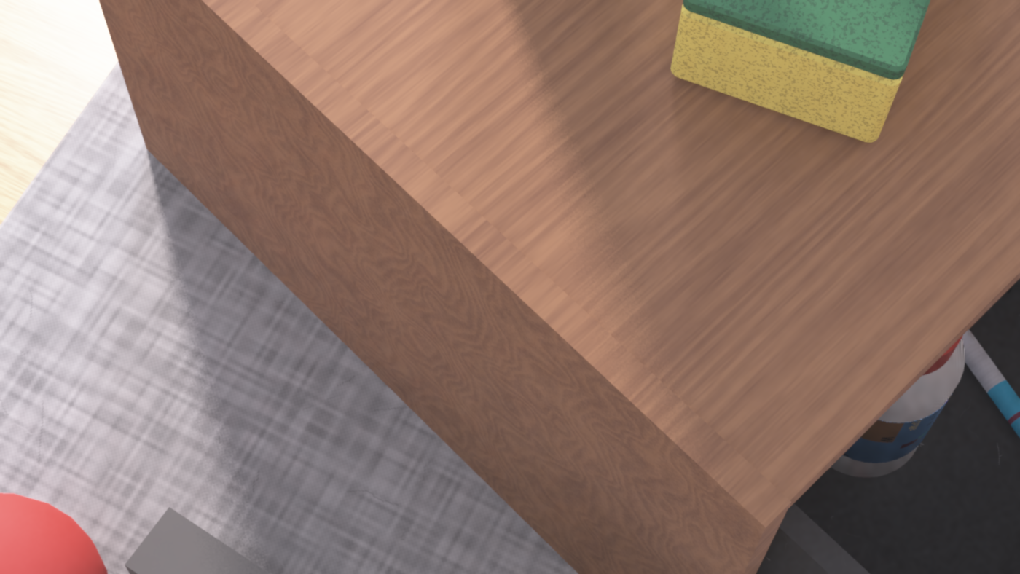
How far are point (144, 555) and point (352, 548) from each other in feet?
0.244

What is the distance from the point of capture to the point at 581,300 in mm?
492

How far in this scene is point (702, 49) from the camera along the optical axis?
50.2cm

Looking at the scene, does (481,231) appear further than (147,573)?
No

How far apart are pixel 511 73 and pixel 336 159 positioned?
5.6 centimetres

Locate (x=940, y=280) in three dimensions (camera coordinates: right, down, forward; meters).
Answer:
(0.115, -0.002, 0.496)

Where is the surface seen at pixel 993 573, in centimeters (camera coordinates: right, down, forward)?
(16.3, 9.7, 62.8)

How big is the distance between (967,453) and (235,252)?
272 millimetres

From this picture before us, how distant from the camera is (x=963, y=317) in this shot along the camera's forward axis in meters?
0.492

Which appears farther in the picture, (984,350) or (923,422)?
(984,350)

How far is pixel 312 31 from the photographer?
1.724 ft

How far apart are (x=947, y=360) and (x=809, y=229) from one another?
0.098 m

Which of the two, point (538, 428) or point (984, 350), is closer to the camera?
point (538, 428)

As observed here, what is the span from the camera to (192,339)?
672 mm

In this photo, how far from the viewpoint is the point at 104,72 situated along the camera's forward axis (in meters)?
1.550

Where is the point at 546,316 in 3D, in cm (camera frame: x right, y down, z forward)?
(0.9, 0.8, 48.9)

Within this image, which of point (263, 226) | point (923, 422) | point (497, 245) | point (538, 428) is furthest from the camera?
point (263, 226)

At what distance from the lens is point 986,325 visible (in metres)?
0.667

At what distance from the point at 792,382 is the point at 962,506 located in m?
0.182

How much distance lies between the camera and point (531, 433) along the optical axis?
22.34 inches

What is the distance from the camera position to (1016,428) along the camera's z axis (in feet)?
2.115

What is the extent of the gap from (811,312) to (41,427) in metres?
0.298

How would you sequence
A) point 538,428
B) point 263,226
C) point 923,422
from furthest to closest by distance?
point 263,226, point 923,422, point 538,428
